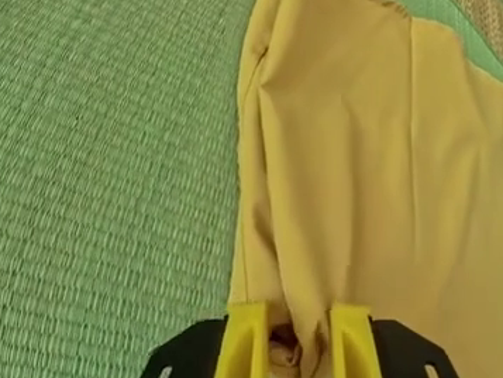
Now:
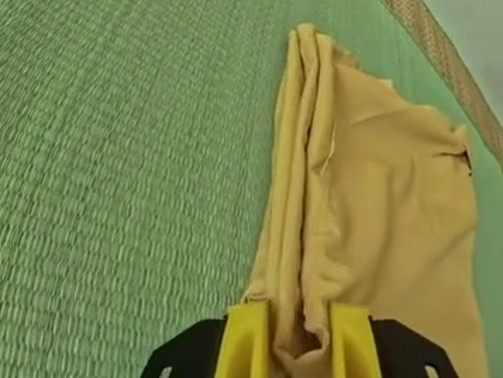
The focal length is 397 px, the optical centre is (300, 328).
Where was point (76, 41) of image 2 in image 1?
out of view
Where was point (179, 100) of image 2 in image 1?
[126, 158]
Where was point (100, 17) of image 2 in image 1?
[30, 66]
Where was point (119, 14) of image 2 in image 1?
[55, 56]
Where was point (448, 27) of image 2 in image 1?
out of view
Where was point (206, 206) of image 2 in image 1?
[152, 295]
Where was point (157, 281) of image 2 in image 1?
out of view
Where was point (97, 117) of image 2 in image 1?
[18, 207]
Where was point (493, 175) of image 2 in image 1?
out of view
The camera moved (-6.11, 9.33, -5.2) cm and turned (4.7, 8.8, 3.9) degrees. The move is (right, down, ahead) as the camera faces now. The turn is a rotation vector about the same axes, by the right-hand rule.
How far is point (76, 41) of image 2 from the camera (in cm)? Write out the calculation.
In image 1: out of view, so can't triangulate
Depth by eye ≈ 20.7 cm
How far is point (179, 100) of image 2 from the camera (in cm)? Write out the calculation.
In image 1: (126, 158)
Lens distortion: too large to triangulate
Depth by eye ≈ 27.1 cm
